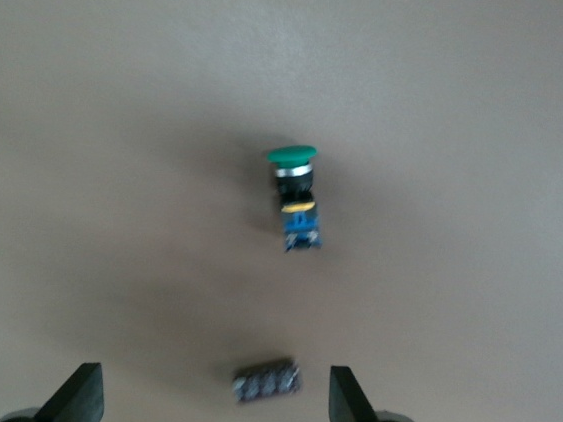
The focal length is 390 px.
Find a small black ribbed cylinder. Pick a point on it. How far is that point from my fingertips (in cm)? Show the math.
Where the fingertips would meet: pixel (220, 375), depth ≈ 16.4 cm
Small black ribbed cylinder: pixel (266, 382), depth ≈ 36.9 cm
Ahead = object depth − fingertip depth = 36.9 − 16.4 = 20.5 cm
Right of the fingertips ≈ 3.1 cm
Down from the fingertips ≈ 8.2 cm
Distance = √(ahead² + right² + down²) = √(20.5² + 3.1² + 8.2²) = 22.3 cm
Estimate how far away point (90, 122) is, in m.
0.319
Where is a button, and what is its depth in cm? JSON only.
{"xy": [293, 199], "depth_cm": 30.1}
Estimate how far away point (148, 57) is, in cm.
30.0
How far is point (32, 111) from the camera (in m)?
0.319
